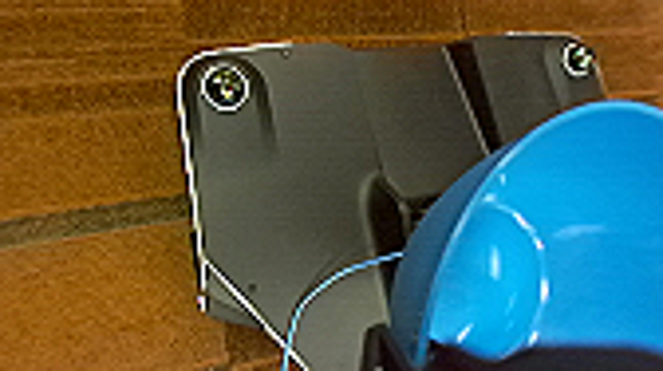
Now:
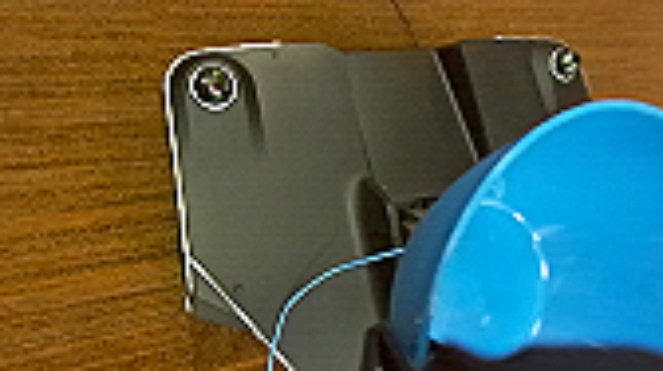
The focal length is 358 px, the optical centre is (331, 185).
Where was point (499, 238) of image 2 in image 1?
moved
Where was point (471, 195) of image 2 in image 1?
on the gripper
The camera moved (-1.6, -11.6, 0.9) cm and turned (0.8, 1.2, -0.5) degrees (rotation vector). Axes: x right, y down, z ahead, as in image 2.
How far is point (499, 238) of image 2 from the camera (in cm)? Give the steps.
Same point in image 1: it moved, so can't triangulate
Depth ≈ 17.4 cm
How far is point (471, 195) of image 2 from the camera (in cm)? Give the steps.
Same point in image 1: it moves with the camera, so can't triangulate
Depth ≈ 12.2 cm
